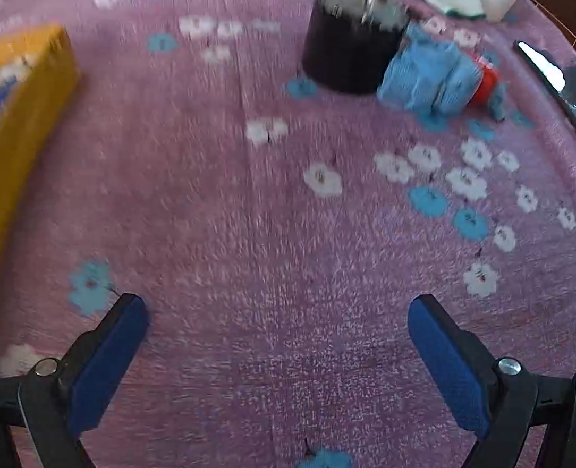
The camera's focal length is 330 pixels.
Query: The spot at (341,408) is how far from the yellow tray @ (9,144)? (Unit: cm) Reply in plain English.
Result: Best guess: 18.0 cm.
Query: Looking at this photo, what's the depth of the black cylinder? (Unit: cm) Reply in plain English.
Result: Roughly 15.2 cm.
Query: What is the distance between the camera and the spot at (265,324)? (Unit: cm) Reply in plain English.
Result: 11.8 cm from the camera.
